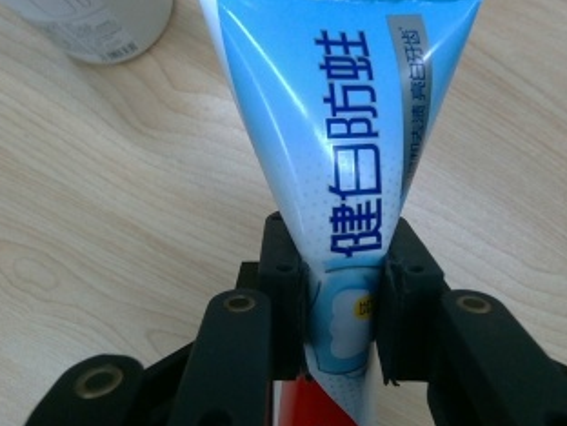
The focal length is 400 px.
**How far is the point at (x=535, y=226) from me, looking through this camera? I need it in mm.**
201 mm

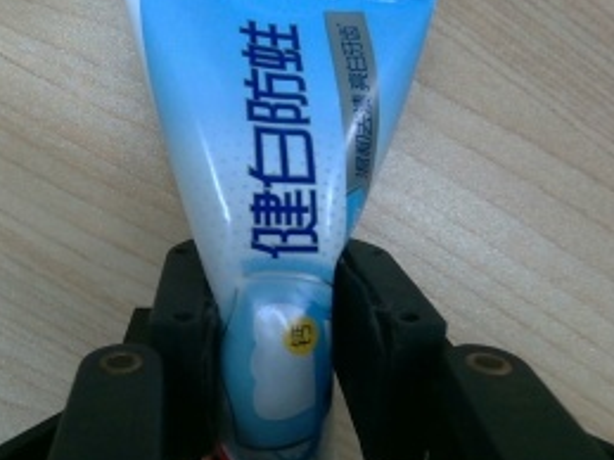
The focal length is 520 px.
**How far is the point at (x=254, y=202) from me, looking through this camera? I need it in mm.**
78 mm

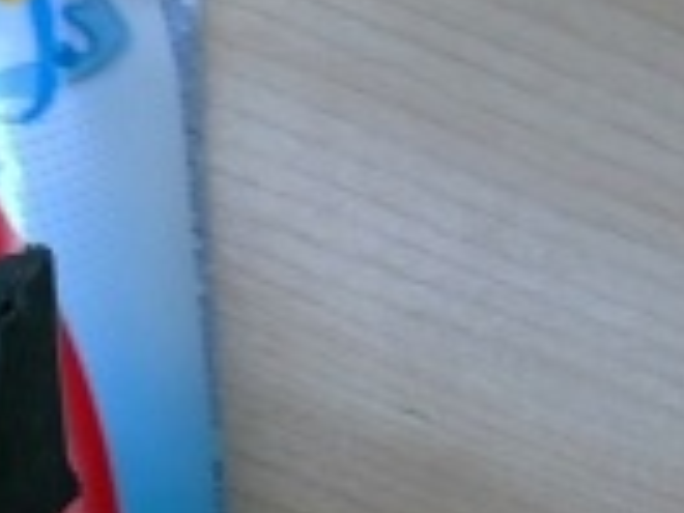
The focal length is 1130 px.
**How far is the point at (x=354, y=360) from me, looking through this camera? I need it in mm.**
173 mm

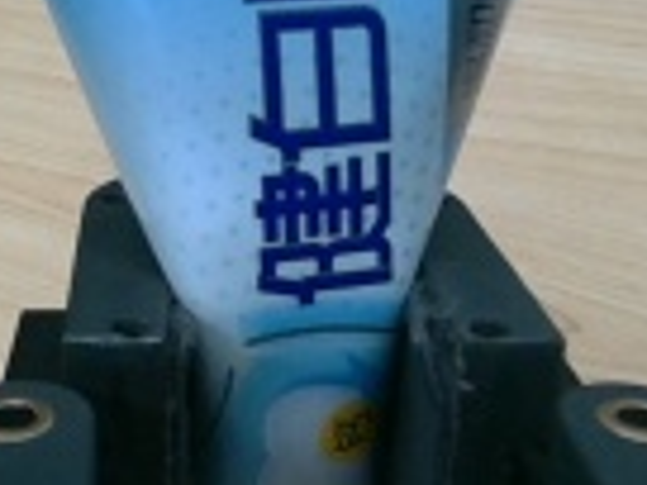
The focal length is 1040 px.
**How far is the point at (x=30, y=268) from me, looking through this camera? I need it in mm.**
290 mm

